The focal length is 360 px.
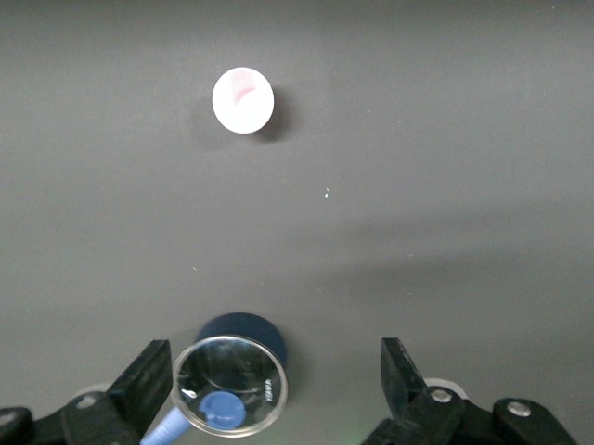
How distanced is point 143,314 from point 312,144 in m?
0.391

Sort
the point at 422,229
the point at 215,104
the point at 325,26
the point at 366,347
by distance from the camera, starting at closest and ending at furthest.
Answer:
the point at 215,104
the point at 325,26
the point at 422,229
the point at 366,347

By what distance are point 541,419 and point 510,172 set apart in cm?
52.5

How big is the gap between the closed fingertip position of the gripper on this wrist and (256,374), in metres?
0.416

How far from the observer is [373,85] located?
0.509 m

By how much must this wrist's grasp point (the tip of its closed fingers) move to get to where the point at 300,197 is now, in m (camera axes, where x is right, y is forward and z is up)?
(0.010, 0.383, 0.107)

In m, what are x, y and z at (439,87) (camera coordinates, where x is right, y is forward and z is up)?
(0.198, 0.508, 0.198)

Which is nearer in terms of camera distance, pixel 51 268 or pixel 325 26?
pixel 325 26

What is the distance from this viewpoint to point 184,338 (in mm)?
602

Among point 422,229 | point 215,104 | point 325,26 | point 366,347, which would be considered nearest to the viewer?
point 215,104

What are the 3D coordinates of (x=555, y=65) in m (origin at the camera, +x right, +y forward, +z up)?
(0.357, 0.498, 0.225)

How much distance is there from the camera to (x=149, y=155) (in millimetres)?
534

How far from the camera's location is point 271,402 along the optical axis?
557 mm

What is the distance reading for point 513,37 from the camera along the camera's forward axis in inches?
19.33

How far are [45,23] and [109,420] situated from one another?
1.979 ft

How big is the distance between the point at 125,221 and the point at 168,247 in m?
0.076

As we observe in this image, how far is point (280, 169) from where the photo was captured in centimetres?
53.8

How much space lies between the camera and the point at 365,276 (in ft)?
1.884

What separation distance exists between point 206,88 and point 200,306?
0.339 metres

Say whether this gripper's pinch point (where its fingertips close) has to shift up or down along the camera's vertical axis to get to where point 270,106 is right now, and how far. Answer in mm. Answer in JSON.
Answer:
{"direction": "up", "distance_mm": 209}

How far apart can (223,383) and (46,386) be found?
339 mm

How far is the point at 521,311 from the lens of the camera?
0.584 meters

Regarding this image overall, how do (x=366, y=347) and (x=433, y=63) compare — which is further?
(x=366, y=347)

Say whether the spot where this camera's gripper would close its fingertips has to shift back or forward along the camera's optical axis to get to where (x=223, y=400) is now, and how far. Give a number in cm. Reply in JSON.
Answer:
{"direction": "forward", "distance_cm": 33.4}

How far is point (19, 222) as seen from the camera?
558 mm

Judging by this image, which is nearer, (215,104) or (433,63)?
(215,104)

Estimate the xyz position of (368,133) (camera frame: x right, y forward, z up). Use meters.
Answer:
(0.099, 0.525, 0.135)
